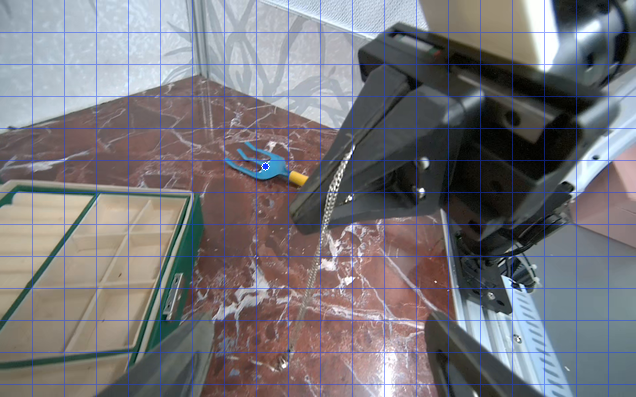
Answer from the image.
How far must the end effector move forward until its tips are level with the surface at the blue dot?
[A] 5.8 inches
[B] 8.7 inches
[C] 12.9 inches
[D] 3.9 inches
[C]
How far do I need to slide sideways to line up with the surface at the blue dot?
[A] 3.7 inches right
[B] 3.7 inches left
[B]
